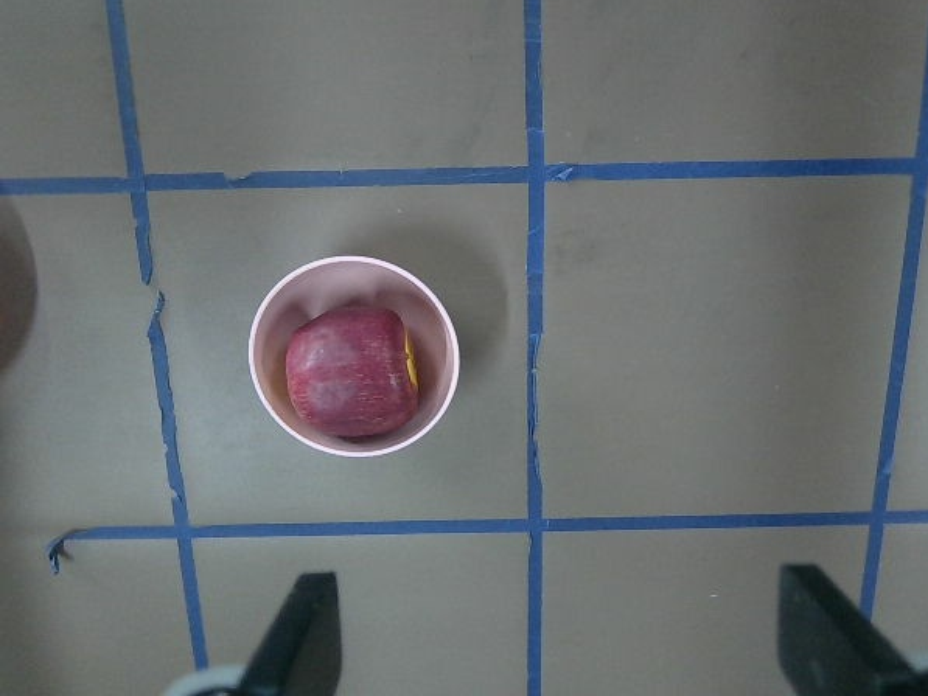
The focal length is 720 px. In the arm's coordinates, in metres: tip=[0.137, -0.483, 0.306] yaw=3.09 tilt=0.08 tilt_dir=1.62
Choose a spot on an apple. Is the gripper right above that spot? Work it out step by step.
Apple: pixel (350, 361)
Spot straight below the gripper: (518, 329)
Error right in the image ≈ -0.093 m
Error up in the image ≈ -0.002 m
Image right, in the arm's axes = (cos(yaw), sin(yaw)) = (cos(3.09), sin(3.09)) = (-0.999, 0.052)
Image up, in the arm's axes = (-sin(yaw), cos(yaw)) = (-0.052, -0.999)
Move = error right × image right + error up × image up = -0.093 × (-0.999, 0.052) + (-0.002) × (-0.052, -0.999) = (0.093, -0.003) m
Target = tip + move = (0.137, -0.483) + (0.093, -0.003) = (0.230, -0.486) m
Length of the move = √(0.093² + (-0.003)²) = 0.093 m
Lined up (within 0.02 m)? 0.093 ≥ 0.02, so no
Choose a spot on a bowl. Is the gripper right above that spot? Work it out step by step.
Bowl: pixel (333, 283)
Spot straight below the gripper: (518, 329)
Error right in the image ≈ -0.114 m
Error up in the image ≈ 0.034 m
Image right, in the arm's axes = (cos(yaw), sin(yaw)) = (cos(3.09), sin(3.09)) = (-0.999, 0.052)
Image up, in the arm's axes = (-sin(yaw), cos(yaw)) = (-0.052, -0.999)
Move = error right × image right + error up × image up = -0.114 × (-0.999, 0.052) + 0.034 × (-0.052, -0.999) = (0.112, -0.040) m
Target = tip + move = (0.137, -0.483) + (0.112, -0.040) = (0.249, -0.523) m
Length of the move = √(0.112² + (-0.040)²) = 0.119 m
Lined up (within 0.02 m)? 0.119 ≥ 0.02, so no
